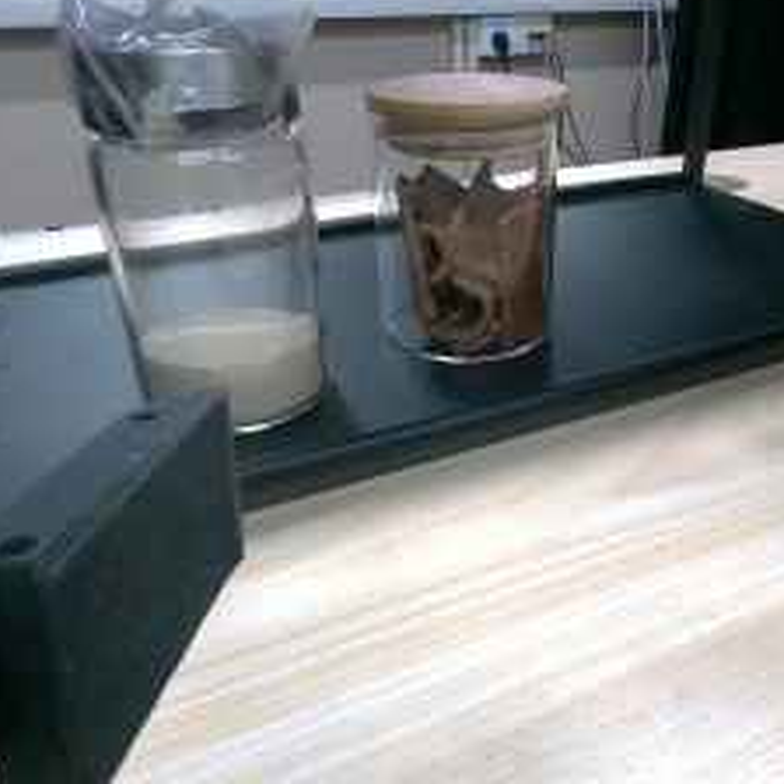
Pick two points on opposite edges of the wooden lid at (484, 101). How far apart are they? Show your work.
Physical span ~ 6.2 cm
Edge pixels: (369, 101), (565, 101)
Span in pixels = 565 - 369 = 196 px
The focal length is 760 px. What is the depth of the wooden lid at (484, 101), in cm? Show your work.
Depth = focal length * physical span / span in pixels = 760 * 6.2 / 196 = 24.0 cm
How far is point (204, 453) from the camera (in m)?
0.089
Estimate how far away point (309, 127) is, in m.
1.580
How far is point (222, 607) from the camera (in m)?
0.180
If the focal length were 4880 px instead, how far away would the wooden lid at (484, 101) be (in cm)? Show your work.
Depth = focal length * physical span / span in pixels = 4880 * 6.2 / 196 = 154.4 cm
